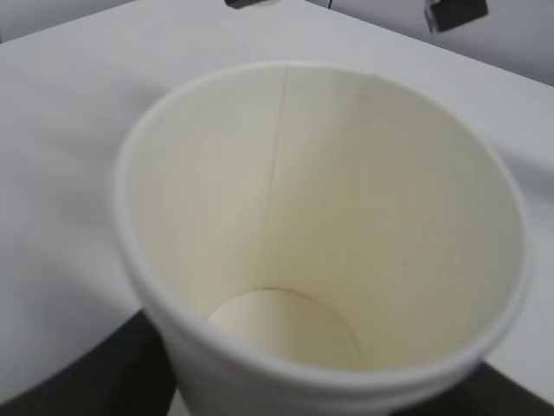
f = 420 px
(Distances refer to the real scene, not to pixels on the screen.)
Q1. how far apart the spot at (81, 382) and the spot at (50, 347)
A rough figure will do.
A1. roughly 13 cm

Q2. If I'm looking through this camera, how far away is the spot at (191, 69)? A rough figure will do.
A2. I'd estimate 41 cm.

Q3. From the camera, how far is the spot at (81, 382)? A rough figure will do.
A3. Approximately 7 cm.

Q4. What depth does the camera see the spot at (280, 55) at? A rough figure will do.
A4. Close to 48 cm.

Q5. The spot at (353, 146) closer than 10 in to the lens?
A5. Yes.

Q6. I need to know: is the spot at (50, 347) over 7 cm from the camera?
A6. Yes.

